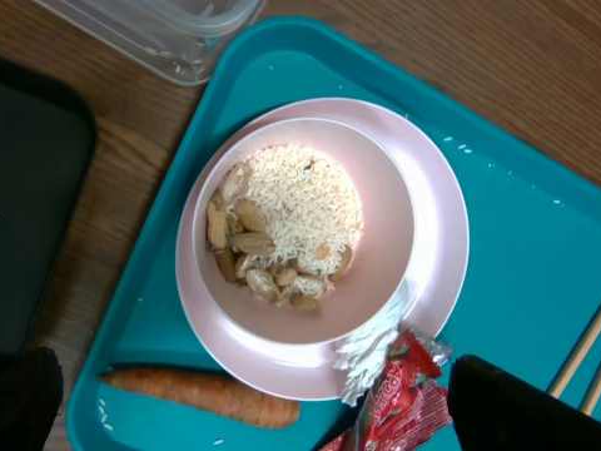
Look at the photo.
The sideways correction needed to align the end effector with the rice located at column 301, row 189 is 2.7 cm to the right.
Relative to the jaws, the side-to-side position of the pink plate located at column 287, row 370 is 2.0 cm to the right.
